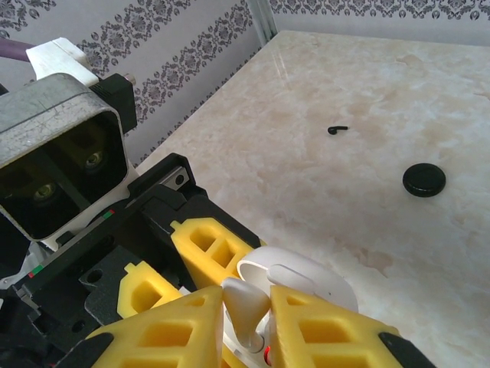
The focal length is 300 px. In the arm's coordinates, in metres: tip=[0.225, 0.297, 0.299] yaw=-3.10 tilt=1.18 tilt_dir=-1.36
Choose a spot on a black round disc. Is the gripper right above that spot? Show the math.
Black round disc: pixel (424, 180)
Where the gripper would land: (247, 301)
Gap right in the image ≈ 0.141 m
Gap up in the image ≈ 0.220 m
Image right, in the arm's axes = (cos(yaw), sin(yaw)) = (cos(-3.10), sin(-3.10)) = (-0.999, -0.042)
Image up, in the arm's axes = (-sin(yaw), cos(yaw)) = (0.042, -0.999)
Move = gap right * image right + gap up * image up = 0.141 * (-0.999, -0.042) + 0.220 * (0.042, -0.999) = (-0.132, -0.226) m
New position = tip + move = (0.225, 0.297) + (-0.132, -0.226) = (0.093, 0.071) m
Length of the move = sqrt((-0.132)^2 + (-0.226)^2) = 0.262 m
Lined up (within 0.02 m)? 0.262 >= 0.02, so no
